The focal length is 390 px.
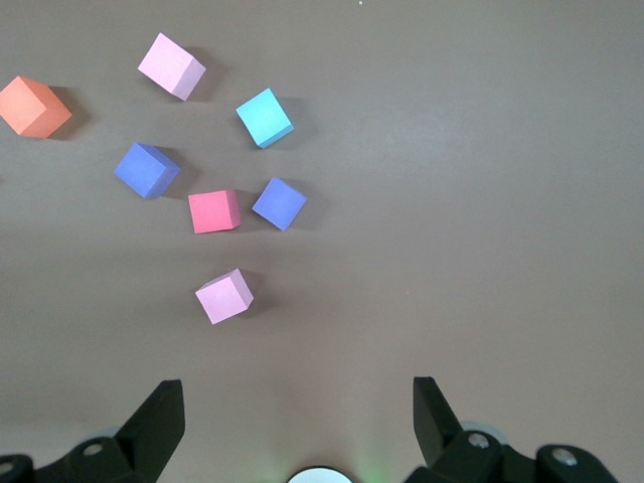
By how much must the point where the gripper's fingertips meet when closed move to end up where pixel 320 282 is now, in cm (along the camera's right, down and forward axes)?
(0.4, 0.7, 50.1)

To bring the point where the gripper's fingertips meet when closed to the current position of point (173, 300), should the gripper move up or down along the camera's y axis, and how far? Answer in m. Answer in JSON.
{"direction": "down", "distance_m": 0.040}

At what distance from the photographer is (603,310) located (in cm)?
65.9

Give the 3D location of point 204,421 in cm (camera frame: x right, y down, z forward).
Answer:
(-21.9, 32.7, 71.0)

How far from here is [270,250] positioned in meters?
0.66

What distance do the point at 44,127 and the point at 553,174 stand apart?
81.8 centimetres

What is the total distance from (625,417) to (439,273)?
0.43 meters

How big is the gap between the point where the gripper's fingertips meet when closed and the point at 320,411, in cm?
58.9

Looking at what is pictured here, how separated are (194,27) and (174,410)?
634mm

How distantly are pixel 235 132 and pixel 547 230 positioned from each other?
21.20 inches

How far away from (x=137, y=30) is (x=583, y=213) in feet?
2.56

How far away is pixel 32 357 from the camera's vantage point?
69.8cm

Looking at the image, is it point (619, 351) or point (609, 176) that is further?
point (619, 351)

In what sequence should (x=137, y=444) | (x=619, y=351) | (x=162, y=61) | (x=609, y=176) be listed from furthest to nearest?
(x=619, y=351) > (x=609, y=176) > (x=162, y=61) > (x=137, y=444)

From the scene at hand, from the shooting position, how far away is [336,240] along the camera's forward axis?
2.144 ft

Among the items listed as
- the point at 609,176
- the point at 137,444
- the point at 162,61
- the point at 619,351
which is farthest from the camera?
the point at 619,351

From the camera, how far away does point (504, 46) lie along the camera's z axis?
1.968ft

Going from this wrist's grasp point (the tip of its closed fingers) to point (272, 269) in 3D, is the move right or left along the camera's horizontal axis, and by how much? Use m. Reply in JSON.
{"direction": "left", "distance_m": 0.078}

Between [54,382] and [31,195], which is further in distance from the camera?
[54,382]

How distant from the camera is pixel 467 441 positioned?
0.341ft

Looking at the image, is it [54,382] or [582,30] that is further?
[54,382]

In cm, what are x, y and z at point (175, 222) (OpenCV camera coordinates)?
(-25.1, -3.4, 65.6)

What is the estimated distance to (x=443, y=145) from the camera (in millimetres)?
625

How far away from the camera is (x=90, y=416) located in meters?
0.71

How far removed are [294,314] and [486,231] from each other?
0.35 meters

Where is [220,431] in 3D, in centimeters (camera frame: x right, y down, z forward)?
(-19.0, 34.6, 71.2)

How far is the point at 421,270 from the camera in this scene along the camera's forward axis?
0.66m
